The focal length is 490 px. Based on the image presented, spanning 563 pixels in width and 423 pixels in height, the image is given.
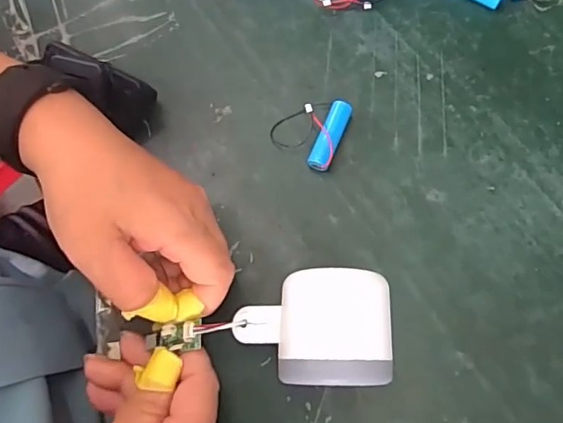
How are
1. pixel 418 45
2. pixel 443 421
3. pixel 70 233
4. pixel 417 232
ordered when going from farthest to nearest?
pixel 418 45
pixel 417 232
pixel 443 421
pixel 70 233

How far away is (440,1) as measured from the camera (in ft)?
1.159

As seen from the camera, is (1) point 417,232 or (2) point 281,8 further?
(2) point 281,8

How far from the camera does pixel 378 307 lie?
25.8 centimetres

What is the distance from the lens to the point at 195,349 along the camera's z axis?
27.5cm

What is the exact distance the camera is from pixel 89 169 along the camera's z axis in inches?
9.98

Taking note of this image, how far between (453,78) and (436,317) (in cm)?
16.9

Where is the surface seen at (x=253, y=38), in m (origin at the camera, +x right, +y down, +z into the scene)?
(-0.020, -0.132, 0.357)

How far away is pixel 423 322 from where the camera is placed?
0.981 ft

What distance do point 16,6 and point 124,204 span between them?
9.21 inches

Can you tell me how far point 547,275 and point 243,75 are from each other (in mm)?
245

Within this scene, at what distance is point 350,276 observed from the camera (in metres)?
0.259

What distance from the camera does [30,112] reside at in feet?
0.847

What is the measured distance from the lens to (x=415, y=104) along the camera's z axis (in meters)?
0.335

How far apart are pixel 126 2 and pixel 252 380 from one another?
28.5 centimetres

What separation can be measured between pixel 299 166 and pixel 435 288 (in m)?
0.118

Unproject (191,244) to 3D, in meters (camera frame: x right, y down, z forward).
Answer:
(-0.044, 0.015, 0.259)

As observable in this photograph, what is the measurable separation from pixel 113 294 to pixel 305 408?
0.407 ft

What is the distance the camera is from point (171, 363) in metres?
0.268

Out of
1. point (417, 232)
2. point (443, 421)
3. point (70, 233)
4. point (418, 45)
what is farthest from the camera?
point (418, 45)

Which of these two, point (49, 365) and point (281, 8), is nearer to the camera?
point (49, 365)

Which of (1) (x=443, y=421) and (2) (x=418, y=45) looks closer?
(1) (x=443, y=421)

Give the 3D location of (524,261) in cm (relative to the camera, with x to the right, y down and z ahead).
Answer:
(15.7, 3.1, 30.4)
